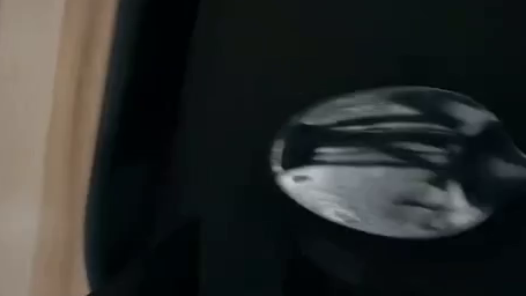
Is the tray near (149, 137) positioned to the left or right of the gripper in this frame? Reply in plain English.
For alignment with the tray near (149, 137), the direction of travel is left.
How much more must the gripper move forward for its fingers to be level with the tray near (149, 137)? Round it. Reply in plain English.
The approach depth from the fingertips to the tray near (149, 137) is about 0.05 m.
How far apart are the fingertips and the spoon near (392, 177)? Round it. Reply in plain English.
Distance from the fingertips to the spoon near (392, 177): 0.05 m.
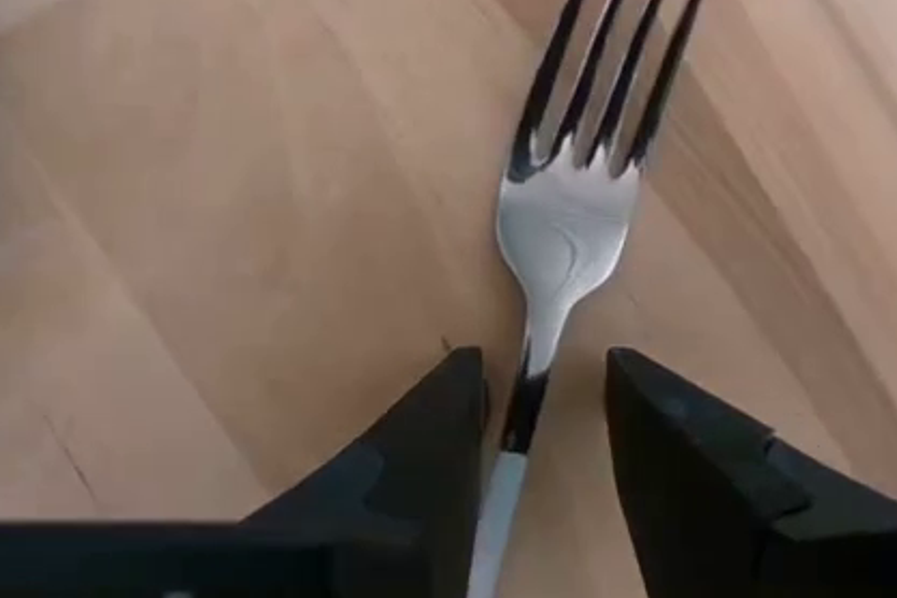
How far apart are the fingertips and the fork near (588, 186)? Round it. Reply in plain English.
Distance from the fingertips to the fork near (588, 186): 0.03 m.
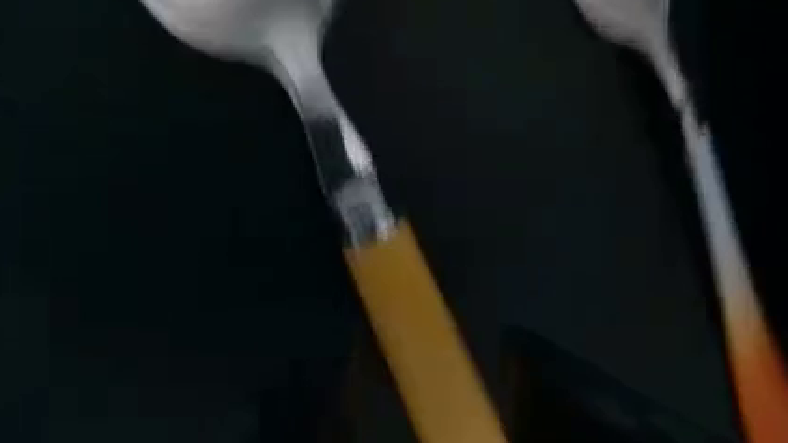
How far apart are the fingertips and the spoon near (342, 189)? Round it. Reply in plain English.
Distance from the fingertips to the spoon near (342, 189): 0.04 m.
